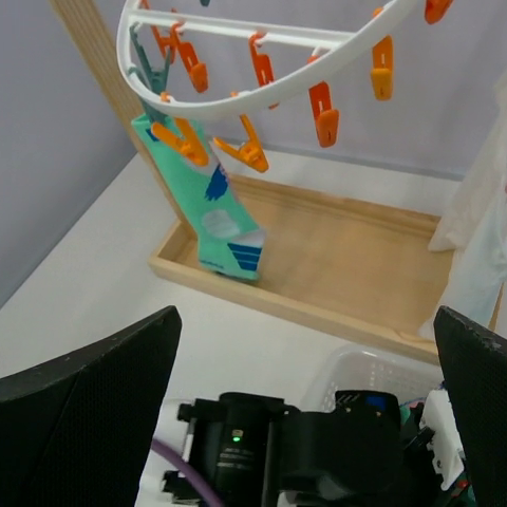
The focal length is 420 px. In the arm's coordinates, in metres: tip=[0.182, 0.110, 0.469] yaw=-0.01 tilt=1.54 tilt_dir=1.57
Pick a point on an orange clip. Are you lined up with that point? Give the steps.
Orange clip: at (326, 116)
Where the gripper would land if lowered vertically: (361, 502)
Error right in the image ≈ 0.006 m (measured in the arm's xy plane; from this camera angle, the point appears left of the landing spot)
Error up in the image ≈ 0.201 m
Image right, in the arm's axes = (cos(yaw), sin(yaw)) = (cos(-0.01), sin(-0.01)) = (1.000, -0.010)
Image up, in the arm's axes = (-sin(yaw), cos(yaw)) = (0.010, 1.000)
Move = error right × image right + error up × image up = 0.006 × (1.000, -0.010) + 0.201 × (0.010, 1.000) = (0.008, 0.201) m
Target = tip + move = (0.182, 0.110) + (0.008, 0.201) = (0.190, 0.311) m
Distance to move = √(0.008² + 0.201²) = 0.201 m
Lined up (within 0.02 m)? 0.201 ≥ 0.02, so no
